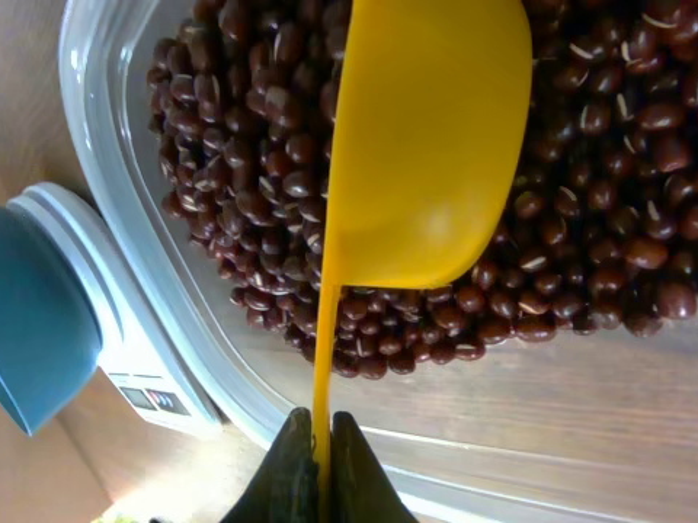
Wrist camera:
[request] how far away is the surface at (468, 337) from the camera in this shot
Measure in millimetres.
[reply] 107 mm
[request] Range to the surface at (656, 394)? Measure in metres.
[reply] 0.132 m
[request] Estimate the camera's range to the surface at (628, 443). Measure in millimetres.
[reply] 143 mm
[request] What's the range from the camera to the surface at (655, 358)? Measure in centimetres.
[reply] 12.7 cm
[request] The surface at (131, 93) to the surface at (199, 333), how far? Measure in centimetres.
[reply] 6.4 cm
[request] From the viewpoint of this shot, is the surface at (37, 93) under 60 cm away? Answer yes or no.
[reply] yes
